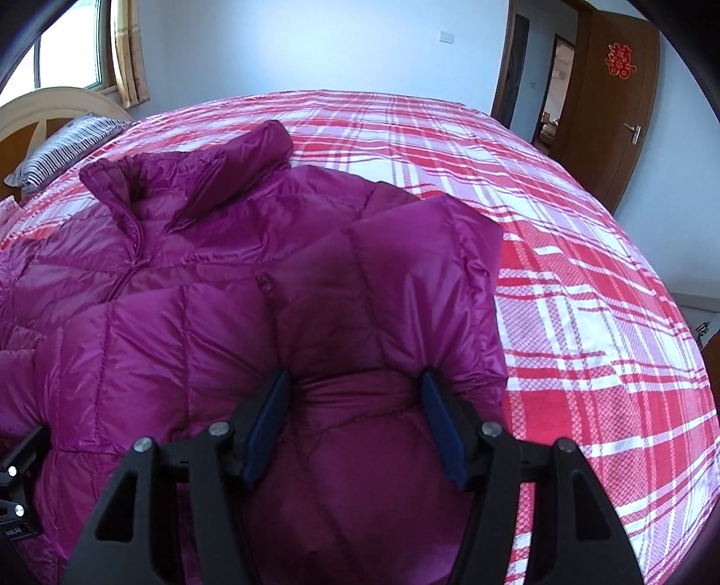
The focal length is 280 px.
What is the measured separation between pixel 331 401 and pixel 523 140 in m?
0.786

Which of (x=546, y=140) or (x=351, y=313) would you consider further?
(x=546, y=140)

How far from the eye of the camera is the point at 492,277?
11.1 cm

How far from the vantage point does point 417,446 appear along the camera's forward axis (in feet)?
0.299

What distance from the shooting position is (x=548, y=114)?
8.132 ft

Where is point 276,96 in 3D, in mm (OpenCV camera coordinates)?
(-261, -735, 730)

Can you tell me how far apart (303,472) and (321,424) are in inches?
0.79

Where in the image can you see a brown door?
[621,100]

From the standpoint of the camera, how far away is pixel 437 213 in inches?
4.63

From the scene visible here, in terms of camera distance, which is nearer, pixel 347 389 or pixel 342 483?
pixel 342 483

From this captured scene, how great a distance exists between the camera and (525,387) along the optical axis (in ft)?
0.383

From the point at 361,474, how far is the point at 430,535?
3.5 centimetres

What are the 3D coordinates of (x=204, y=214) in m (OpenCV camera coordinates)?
(-0.102, -0.065, 0.166)

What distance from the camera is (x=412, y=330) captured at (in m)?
0.106

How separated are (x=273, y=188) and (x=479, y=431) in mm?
196

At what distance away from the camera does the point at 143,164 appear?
0.689ft

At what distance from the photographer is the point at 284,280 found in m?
0.119

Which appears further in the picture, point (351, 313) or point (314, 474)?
point (351, 313)
